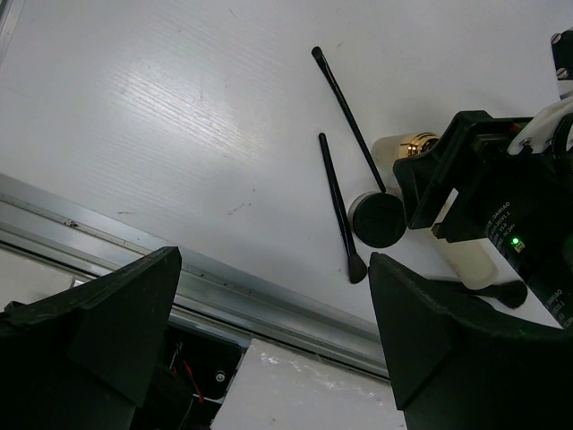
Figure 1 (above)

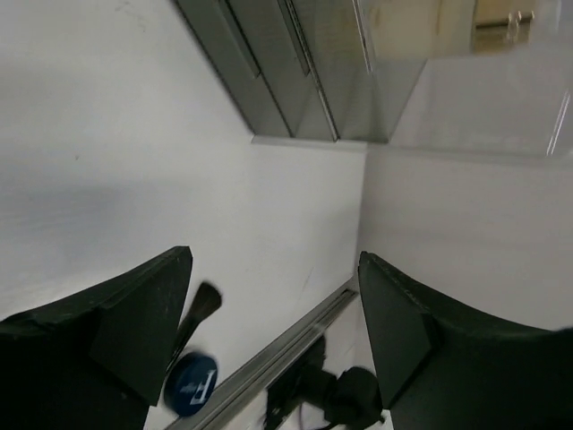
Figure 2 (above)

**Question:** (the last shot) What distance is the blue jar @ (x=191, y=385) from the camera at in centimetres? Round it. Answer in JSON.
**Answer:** {"value_cm": 35}

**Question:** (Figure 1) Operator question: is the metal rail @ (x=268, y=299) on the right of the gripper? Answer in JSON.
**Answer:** {"value": false}

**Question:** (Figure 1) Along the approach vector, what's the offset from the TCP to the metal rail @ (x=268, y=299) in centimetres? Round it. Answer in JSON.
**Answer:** {"value_cm": 11}

